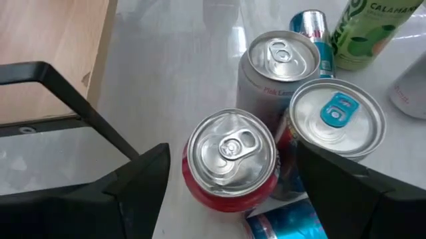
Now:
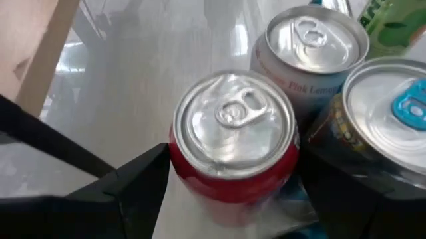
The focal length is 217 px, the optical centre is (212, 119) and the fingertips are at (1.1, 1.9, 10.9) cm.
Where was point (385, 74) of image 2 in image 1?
[320, 89]
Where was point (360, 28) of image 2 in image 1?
[315, 48]
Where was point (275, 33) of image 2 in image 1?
[255, 51]
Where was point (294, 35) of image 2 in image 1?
[268, 53]
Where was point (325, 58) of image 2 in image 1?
[290, 70]
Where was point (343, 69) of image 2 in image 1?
[301, 78]
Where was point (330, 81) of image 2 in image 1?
[293, 87]
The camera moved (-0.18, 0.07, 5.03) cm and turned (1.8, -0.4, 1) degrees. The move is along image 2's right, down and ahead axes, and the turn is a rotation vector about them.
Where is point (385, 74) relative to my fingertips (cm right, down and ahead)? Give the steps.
Match in image 1: (320, 89)
Lens distortion: small
Without the rotation = (320, 89) rotated by (-1.8, 0.4, -1) degrees = (321, 94)
Disparity in x = 321 - 385 = -64 px
Pixels from centre = 321 - 212 = 109 px
Depth = (focal length · move right - pixels from centre · move ahead) / disparity = (217 · (-0.18) - 109 · 5.03) / (-64) = (-39.06 - 548.27) / (-64) = -587.33 / (-64) = 9.2 cm
Right of the camera = (x - centre x) · depth / focal length = (385 - 212) · 9.2 / 217 = 7.3 cm
Down from the camera = (y - centre y) · depth / focal length = (74 - 119) · 9.2 / 217 = -1.9 cm
Offset = (right, down, depth) - fingertips = (7.3, -1.9, 9.2) - (1.1, 1.9, 10.9) = (6.2, -3.8, -1.7) cm
Between the fingers? no
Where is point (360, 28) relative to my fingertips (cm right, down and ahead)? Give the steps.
Match in image 1: (315, 48)
Lens distortion: small
Without the rotation = (315, 48) rotated by (-1.8, 0.4, -1) degrees = (315, 53)
Disparity in x = 315 - 360 = -45 px
Pixels from centre = 315 - 212 = 103 px
Depth = (focal length · move right - pixels from centre · move ahead) / disparity = (217 · (-0.18) - 103 · 5.03) / (-45) = (-39.06 - 518.09) / (-45) = -557.15 / (-45) = 12.4 cm
Right of the camera ≈ 8.6 cm
Down from the camera ≈ -5.3 cm
Offset = (right, down, depth) - fingertips = (8.6, -5.3, 12.4) - (1.1, 1.9, 10.9) = (7.5, -7.2, 1.5) cm
Between the fingers? no
